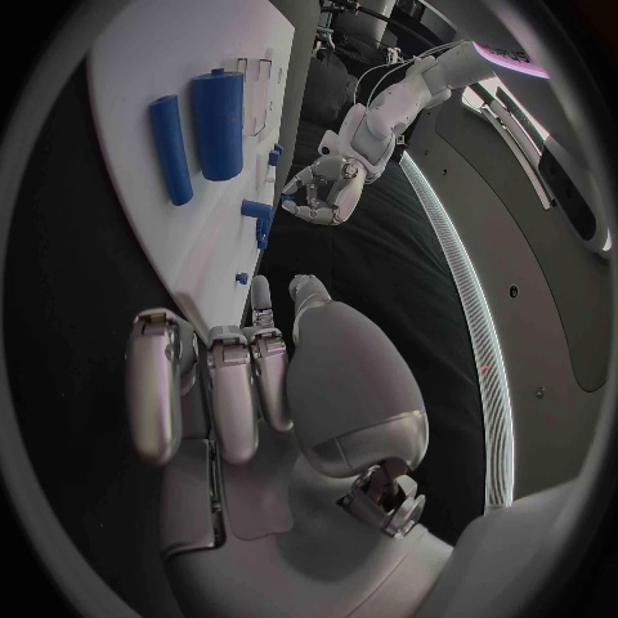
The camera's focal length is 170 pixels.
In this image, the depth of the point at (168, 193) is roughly 0.076 meters.
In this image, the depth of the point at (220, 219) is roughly 0.138 meters.
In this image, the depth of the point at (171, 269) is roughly 0.098 meters.
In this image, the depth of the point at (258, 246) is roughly 0.355 meters.
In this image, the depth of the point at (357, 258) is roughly 1.214 meters.
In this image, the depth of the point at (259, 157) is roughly 0.221 meters.
